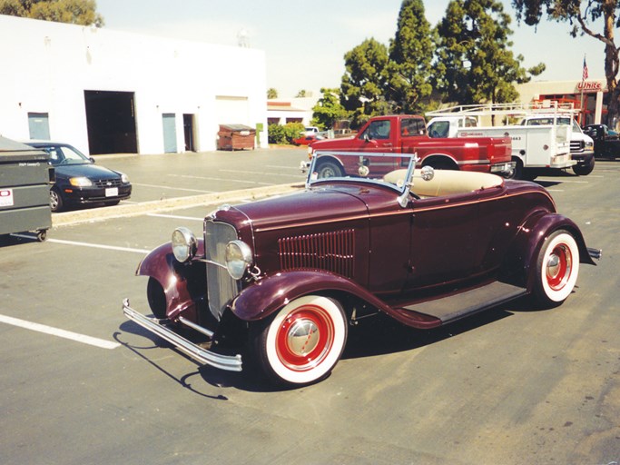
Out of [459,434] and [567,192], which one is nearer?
[459,434]

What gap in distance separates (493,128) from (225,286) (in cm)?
1312

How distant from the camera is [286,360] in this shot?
3.88 m

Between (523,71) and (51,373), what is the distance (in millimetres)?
38748

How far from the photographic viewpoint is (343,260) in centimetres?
431

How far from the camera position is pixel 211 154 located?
30.4 meters

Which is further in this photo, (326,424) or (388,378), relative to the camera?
(388,378)

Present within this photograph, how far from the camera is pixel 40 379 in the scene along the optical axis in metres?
4.09

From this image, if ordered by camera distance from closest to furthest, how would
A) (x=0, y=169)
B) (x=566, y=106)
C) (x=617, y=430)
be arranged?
(x=617, y=430)
(x=0, y=169)
(x=566, y=106)

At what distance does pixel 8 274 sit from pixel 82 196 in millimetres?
4597

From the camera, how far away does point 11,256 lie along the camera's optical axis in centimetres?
799

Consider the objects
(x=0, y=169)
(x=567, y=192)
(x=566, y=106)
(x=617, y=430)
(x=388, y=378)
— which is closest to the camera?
(x=617, y=430)

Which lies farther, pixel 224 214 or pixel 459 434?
pixel 224 214

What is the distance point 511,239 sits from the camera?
17.7ft

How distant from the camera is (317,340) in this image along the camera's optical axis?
4000 millimetres

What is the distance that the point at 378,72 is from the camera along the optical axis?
43.9 meters

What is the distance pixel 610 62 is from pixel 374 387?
31902 millimetres

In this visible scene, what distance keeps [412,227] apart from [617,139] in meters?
23.0

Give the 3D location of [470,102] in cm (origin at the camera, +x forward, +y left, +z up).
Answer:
(3812, -1088, 882)

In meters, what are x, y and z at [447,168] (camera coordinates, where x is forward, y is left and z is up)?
(12.99, -3.18, 1.48)

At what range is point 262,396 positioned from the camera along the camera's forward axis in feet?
12.4

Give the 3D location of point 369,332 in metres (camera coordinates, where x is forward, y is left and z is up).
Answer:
(4.94, -0.53, -0.88)

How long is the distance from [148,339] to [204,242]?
3.52ft
